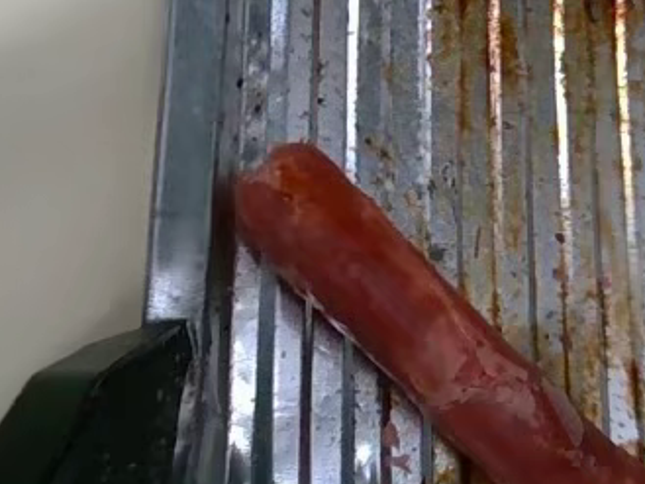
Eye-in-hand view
From the look of it, the point at (436, 459) is 12.3 centimeters from the camera.
The z-distance from the camera to the sausage at (471, 379) is 11.5 centimeters.
Measured point to point, the point at (246, 187) and the sausage at (471, 379) are 4.5 centimeters apart.
Looking through the camera, the point at (246, 187) is about 12.0 centimeters away.
Looking through the camera, the point at (200, 236) is about 12.4 centimeters away.
The vector from the point at (426, 296) to the point at (340, 277) has a length of 1.3 centimeters.
